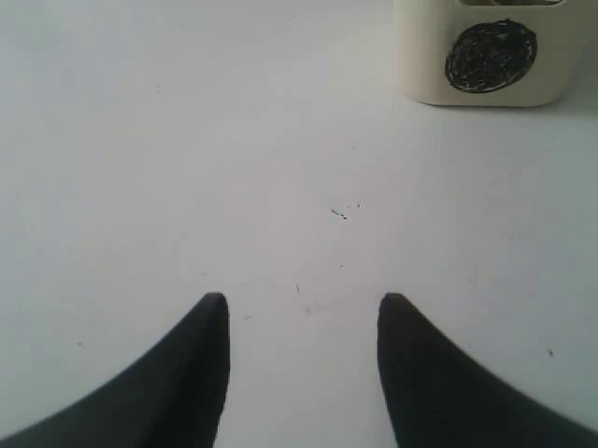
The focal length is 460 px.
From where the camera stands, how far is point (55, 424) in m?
0.066

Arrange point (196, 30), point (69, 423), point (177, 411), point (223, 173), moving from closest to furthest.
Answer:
point (69, 423), point (177, 411), point (223, 173), point (196, 30)

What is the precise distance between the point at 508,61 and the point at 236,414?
326 millimetres

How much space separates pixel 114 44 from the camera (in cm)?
56.7

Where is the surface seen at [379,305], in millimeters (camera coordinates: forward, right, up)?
(273, 49, -61)

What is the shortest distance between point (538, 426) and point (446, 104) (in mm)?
380

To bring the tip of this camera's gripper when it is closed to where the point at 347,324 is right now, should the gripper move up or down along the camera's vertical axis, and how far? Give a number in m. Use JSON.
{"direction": "down", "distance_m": 0.038}

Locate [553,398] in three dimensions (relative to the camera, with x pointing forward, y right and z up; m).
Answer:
(0.228, 0.126, -0.096)

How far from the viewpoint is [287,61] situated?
509mm

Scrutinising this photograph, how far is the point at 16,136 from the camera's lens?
42.9cm

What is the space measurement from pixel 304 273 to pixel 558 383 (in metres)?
0.147

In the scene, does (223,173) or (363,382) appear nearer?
(363,382)

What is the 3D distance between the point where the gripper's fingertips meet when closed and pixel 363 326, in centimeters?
15.4

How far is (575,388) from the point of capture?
23.0cm

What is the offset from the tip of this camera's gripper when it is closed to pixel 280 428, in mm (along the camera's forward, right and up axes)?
(108, -10, -79)

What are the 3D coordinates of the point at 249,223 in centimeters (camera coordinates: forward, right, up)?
(32.8, -3.4, -1.5)

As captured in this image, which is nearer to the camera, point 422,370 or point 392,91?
point 422,370

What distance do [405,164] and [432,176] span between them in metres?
0.024

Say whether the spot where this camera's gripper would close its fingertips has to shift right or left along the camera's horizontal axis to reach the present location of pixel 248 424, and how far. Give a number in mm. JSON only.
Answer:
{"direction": "left", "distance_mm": 26}

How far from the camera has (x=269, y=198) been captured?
346 mm

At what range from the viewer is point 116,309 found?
28.4 cm

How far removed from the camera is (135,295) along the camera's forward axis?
0.290 meters

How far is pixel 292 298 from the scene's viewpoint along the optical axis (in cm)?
28.1

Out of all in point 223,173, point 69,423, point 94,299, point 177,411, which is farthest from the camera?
point 223,173

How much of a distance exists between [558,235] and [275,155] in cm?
21.5

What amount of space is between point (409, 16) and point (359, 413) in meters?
0.290
